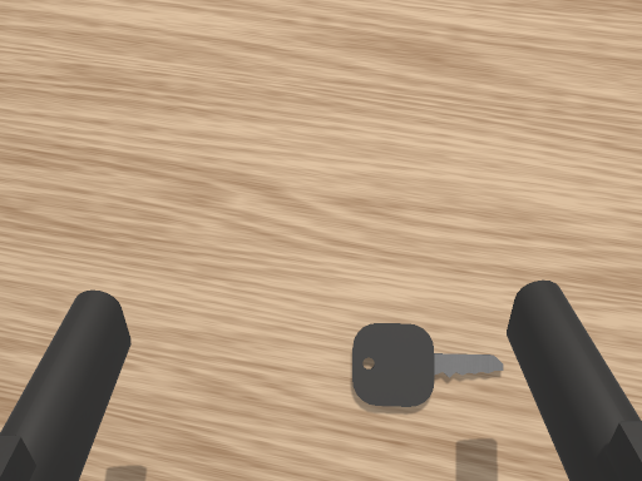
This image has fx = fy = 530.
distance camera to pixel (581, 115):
19.4 cm.
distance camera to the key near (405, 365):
18.1 cm.
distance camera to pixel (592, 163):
19.1 cm.
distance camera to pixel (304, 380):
18.5 cm.
